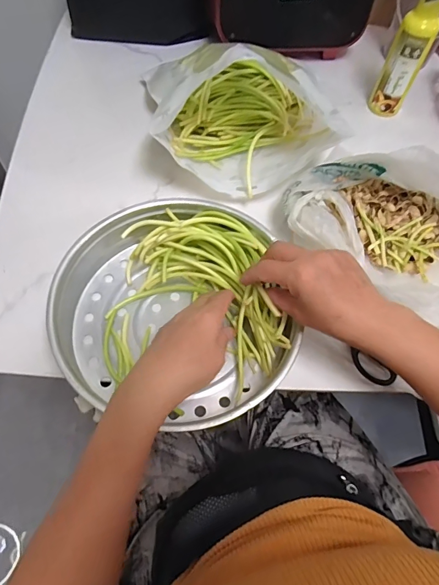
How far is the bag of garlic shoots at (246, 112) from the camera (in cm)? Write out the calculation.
Endpoints: (189, 54), (289, 179)
Physical span ~ 21.3 cm
Apparent span = sqrt((289 - 189)**2 + (179 - 54)**2) = 160 px
Focal length ~ 390 px
Distance from the camera = focal length * physical span / apparent span = 390 * 21.3 / 160 = 51.9 cm
